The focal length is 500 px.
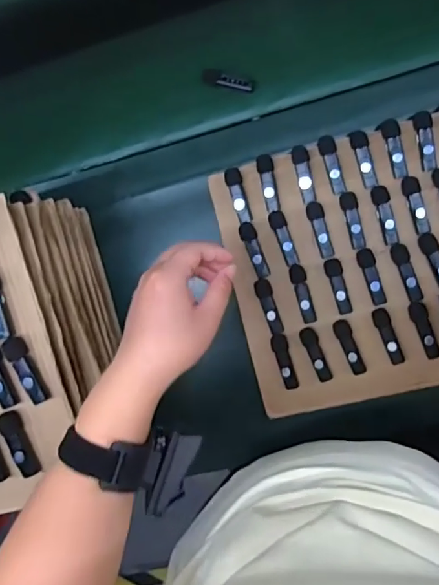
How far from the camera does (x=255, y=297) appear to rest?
1.907 feet

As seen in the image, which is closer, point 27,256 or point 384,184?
point 27,256

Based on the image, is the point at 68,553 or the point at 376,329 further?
the point at 376,329

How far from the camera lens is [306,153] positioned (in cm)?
54.8

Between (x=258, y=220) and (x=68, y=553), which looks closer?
(x=68, y=553)

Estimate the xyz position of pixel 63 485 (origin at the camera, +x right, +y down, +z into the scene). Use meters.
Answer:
(-0.111, 0.137, 0.379)

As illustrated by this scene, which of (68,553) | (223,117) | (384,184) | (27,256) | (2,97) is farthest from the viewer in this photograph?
(2,97)

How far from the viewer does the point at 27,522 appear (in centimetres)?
37.0

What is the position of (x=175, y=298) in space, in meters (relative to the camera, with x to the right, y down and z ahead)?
(-0.033, 0.004, 0.382)

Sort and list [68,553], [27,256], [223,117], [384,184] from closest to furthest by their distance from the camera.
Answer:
[68,553] → [27,256] → [384,184] → [223,117]

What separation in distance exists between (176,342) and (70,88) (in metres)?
0.500

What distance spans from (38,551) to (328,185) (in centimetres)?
42.5

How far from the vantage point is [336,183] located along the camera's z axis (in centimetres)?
54.4

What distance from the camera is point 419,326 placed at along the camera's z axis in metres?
0.548

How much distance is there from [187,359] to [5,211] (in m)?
0.230

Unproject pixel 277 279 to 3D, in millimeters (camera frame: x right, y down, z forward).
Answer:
(67, -16, 574)

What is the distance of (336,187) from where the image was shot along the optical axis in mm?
545

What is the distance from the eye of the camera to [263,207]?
56.5 cm

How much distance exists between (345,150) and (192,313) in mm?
283

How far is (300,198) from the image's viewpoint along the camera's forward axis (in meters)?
0.555

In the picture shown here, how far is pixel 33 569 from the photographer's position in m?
0.360

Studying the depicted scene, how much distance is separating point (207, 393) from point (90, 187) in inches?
13.39

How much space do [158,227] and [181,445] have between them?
319 mm
